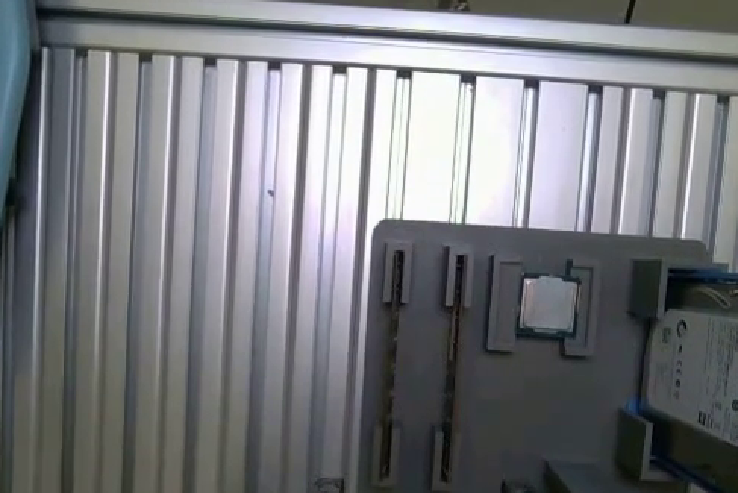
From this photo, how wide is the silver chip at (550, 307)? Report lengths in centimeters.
Roughly 3.4 cm.
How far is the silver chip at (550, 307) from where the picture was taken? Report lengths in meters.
Roughly 0.355 m.
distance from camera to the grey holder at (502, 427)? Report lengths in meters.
Roughly 0.372 m.
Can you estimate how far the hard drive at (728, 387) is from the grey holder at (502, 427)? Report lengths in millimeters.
Roughly 132 mm.
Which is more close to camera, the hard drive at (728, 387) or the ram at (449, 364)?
The hard drive.
